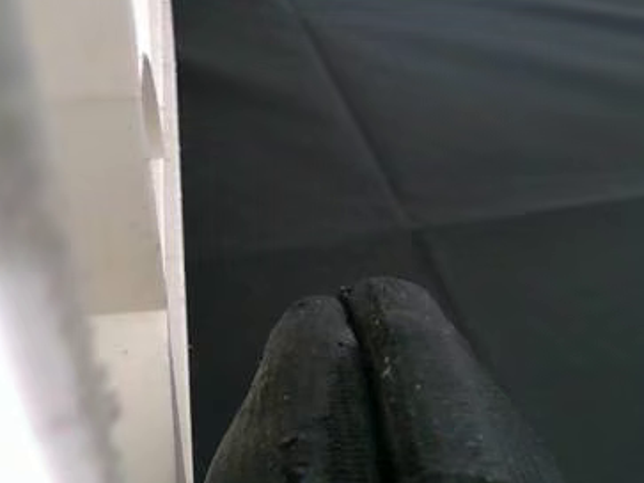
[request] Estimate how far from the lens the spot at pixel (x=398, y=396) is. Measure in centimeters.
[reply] 7.0 cm
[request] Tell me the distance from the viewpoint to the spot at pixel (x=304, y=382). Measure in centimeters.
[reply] 6.9 cm
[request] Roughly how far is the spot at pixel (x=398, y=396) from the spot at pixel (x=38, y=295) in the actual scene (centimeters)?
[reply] 3.9 cm
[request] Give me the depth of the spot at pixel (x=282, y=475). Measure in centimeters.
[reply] 6.1 cm
